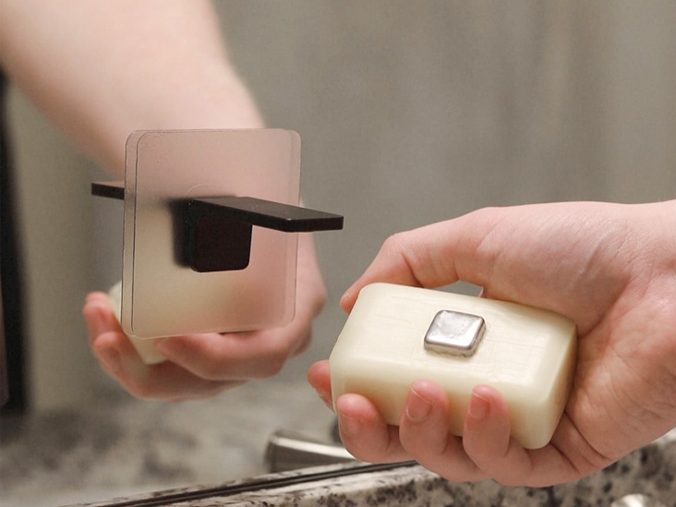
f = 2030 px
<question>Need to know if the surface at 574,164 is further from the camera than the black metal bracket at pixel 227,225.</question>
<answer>Yes</answer>
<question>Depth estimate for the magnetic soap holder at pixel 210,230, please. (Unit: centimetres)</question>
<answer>The magnetic soap holder at pixel 210,230 sits about 67.1 cm away.</answer>
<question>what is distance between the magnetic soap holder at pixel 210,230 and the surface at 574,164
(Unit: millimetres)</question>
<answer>Estimated: 179 mm.</answer>
